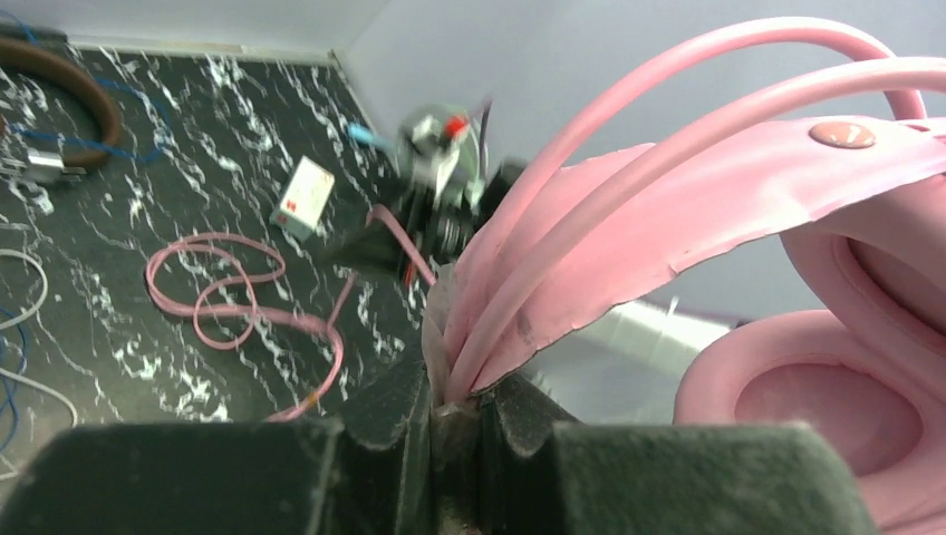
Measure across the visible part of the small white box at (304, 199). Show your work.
Physical size ≈ 5.8 cm
Endpoints: (284, 189), (323, 209)
Apparent size = √((323 − 284)² + (209 − 189)²) = 44 px
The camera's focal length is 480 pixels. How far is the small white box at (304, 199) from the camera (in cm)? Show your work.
Depth = focal length × physical size ÷ apparent size = 480 × 5.8 ÷ 44 = 63.3 cm
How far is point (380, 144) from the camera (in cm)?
89.6
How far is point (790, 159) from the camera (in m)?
0.09
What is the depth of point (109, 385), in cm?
44.6
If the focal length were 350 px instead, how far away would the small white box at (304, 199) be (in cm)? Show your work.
Depth = focal length × physical size ÷ apparent size = 350 × 5.8 ÷ 44 = 46.1 cm
